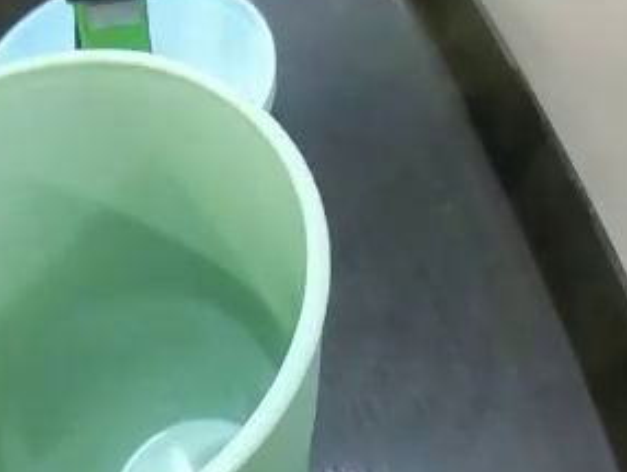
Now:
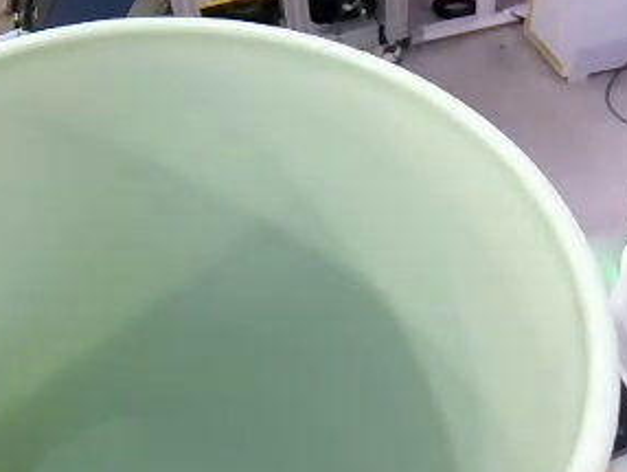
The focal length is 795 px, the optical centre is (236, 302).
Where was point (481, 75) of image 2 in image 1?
out of view
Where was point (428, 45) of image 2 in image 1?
out of view
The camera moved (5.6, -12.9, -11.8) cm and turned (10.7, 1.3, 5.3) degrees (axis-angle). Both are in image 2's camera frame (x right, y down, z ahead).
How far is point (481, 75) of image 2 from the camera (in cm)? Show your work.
Match in image 1: out of view, so can't triangulate
Estimated depth: about 203.1 cm
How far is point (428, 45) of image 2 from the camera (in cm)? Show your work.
Match in image 1: out of view, so can't triangulate
Estimated depth: about 215.6 cm
